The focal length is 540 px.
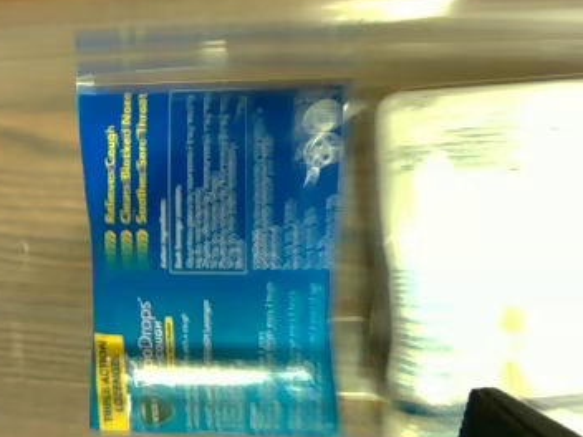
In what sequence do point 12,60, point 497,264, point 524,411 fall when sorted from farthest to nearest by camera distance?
1. point 12,60
2. point 497,264
3. point 524,411

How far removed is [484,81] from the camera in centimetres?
19.9

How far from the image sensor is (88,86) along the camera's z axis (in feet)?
0.64

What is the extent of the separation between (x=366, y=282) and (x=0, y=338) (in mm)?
152

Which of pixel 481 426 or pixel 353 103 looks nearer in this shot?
pixel 481 426

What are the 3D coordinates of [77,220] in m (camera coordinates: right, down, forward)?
(-0.085, 0.001, 0.203)

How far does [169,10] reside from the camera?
0.19 m

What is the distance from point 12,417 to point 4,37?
6.25 inches

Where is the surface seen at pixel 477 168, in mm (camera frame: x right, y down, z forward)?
(50, -14, 158)

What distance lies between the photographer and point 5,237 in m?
0.20

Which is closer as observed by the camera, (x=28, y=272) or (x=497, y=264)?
(x=497, y=264)

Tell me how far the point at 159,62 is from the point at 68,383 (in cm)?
13.6

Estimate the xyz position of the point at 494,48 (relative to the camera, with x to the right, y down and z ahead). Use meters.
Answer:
(0.069, -0.058, 0.197)

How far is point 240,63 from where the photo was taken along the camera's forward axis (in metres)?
0.20

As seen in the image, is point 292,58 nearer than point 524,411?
No

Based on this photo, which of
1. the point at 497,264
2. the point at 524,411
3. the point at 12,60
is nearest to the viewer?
the point at 524,411

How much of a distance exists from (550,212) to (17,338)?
19.9 cm

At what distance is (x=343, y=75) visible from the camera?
197 mm

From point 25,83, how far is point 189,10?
0.07 metres

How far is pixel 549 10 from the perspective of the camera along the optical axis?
0.20 meters

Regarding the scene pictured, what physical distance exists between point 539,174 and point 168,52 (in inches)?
5.06

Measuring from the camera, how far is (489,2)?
0.20 m

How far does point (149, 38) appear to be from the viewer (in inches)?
7.63
